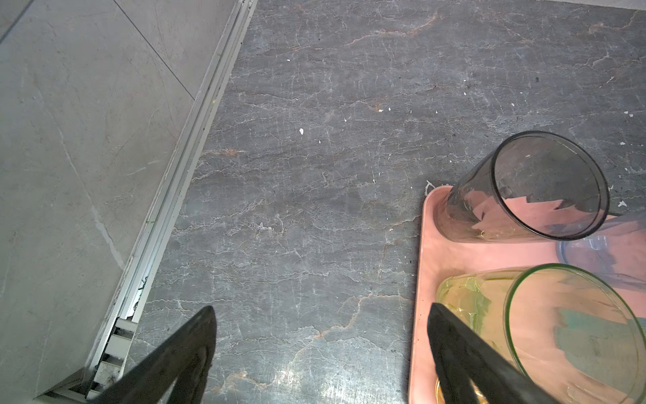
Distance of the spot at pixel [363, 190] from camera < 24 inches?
yes
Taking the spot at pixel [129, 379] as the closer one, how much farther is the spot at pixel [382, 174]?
10.6 inches
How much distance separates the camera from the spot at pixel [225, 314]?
11.3 inches
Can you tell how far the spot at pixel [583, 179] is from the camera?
7.0 inches
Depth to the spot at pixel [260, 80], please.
15.3 inches
